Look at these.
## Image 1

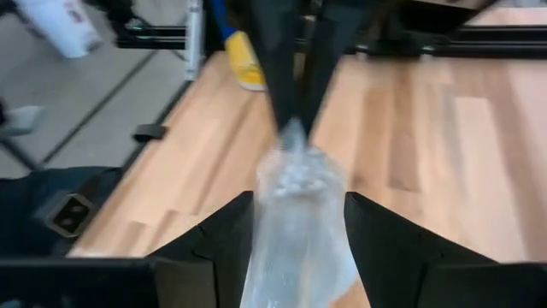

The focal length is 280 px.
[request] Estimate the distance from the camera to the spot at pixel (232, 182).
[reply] 37.3 cm
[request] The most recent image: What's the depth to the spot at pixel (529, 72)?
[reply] 42.1 cm
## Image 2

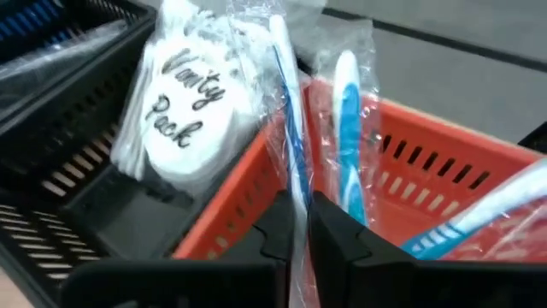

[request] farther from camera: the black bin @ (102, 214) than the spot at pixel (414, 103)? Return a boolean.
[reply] False
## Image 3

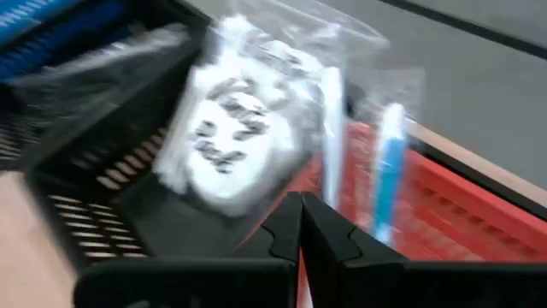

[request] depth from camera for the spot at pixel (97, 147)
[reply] 16.1 cm
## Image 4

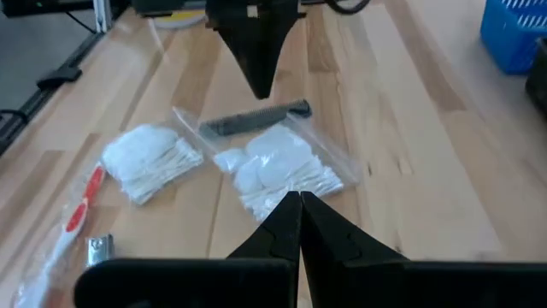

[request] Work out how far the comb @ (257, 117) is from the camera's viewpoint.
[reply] 31.3 cm
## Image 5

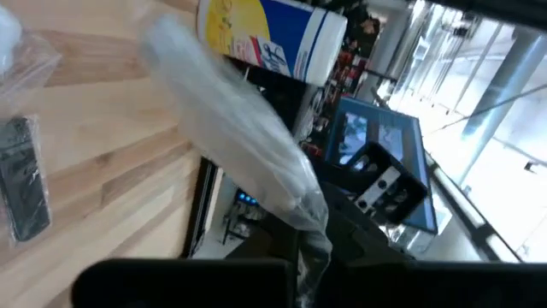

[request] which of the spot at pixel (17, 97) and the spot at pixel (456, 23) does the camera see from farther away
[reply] The spot at pixel (456, 23)
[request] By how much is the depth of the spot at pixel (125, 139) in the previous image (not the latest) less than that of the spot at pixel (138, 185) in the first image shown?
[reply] 11.4 cm
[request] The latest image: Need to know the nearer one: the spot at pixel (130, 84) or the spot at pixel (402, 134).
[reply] The spot at pixel (130, 84)
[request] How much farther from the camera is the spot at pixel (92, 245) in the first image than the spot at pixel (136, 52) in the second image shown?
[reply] 17.3 cm
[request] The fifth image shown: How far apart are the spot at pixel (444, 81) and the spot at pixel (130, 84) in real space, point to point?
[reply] 457.5 cm
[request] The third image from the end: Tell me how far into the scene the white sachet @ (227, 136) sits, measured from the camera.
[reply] 14.5 cm
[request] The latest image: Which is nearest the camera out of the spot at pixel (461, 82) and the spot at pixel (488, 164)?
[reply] The spot at pixel (488, 164)
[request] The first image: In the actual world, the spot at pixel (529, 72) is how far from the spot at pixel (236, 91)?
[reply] 46.5 cm
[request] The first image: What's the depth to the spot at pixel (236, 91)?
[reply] 49.8 cm
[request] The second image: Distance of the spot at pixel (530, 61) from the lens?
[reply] 139.0 cm
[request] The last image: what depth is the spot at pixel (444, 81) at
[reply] 395.3 cm
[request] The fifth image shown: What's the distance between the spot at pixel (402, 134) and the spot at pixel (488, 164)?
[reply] 259.9 cm
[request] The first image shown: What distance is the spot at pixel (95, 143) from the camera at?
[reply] 173.8 cm
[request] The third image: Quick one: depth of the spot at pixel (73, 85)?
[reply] 21.4 cm
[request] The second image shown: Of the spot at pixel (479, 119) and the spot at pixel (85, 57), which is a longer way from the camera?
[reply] The spot at pixel (479, 119)
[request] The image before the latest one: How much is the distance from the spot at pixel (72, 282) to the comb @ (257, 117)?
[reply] 22.2 cm
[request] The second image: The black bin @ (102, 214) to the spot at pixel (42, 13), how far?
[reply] 17.1 cm
